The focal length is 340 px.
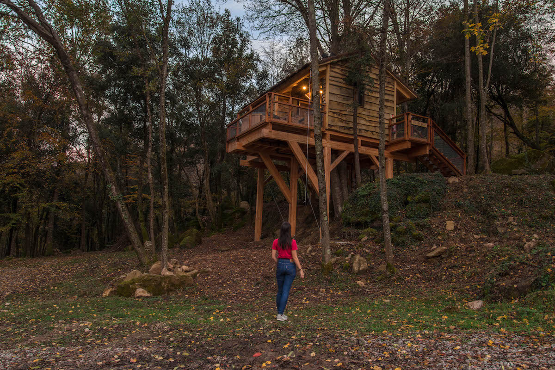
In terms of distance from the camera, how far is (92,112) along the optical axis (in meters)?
25.6

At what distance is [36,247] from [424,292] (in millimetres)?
30352

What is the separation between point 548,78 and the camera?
21.2 meters

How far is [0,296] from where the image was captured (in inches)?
436

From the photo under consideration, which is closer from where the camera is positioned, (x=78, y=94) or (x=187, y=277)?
(x=187, y=277)

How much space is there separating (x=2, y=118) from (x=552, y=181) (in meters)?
29.4

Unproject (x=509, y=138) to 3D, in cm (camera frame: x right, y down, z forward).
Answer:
(1871, -379, 2738)

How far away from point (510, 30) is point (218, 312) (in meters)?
23.4

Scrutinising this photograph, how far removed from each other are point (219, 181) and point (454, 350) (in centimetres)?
2403

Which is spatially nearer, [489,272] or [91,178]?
[489,272]

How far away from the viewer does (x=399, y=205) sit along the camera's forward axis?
13.3m

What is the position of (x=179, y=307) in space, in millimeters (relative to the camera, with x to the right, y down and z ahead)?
(-2260, 2826, 7840)

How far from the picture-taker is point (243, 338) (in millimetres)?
5082

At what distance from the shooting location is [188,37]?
79.9 feet

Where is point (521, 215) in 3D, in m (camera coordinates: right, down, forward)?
(7.73, 0.97, 10.75)

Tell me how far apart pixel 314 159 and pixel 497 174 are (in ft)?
27.4

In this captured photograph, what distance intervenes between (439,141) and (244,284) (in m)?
12.0

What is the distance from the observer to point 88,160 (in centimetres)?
2717

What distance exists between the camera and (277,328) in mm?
5617

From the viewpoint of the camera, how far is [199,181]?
30.9m

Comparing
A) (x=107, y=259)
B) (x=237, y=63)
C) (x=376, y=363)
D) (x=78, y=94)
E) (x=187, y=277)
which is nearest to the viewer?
(x=376, y=363)

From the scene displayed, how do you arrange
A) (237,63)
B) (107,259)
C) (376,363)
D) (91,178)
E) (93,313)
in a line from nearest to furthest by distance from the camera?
(376,363), (93,313), (107,259), (237,63), (91,178)

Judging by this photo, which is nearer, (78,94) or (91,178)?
(78,94)
